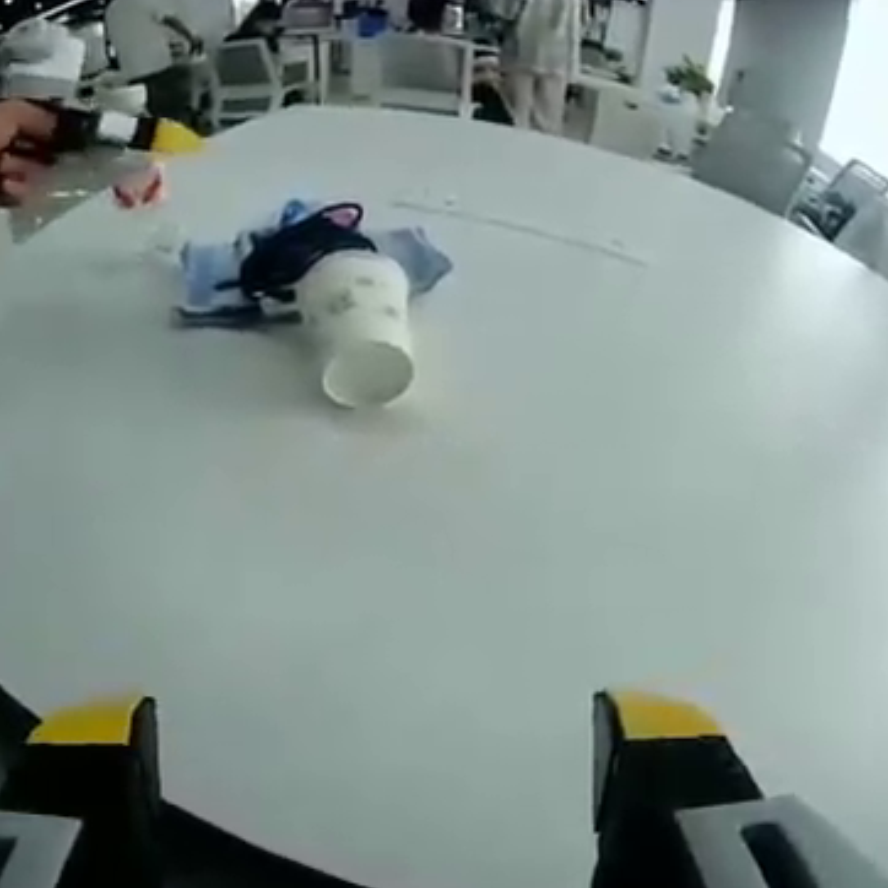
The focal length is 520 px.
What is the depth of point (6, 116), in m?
0.226
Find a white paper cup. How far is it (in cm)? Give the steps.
Pixel: (354, 293)
Opposite edges: (312, 332), (407, 325)
Span in pixels = sqrt((407 - 312)^2 + (332 - 325)^2) = 95 px
Actual span: about 5.4 cm
Depth = focal length * actual span / span in pixels = 520 * 5.4 / 95 = 29.6 cm
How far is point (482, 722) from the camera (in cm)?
19.2
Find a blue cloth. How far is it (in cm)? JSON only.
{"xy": [207, 305], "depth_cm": 35.7}
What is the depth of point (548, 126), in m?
2.016
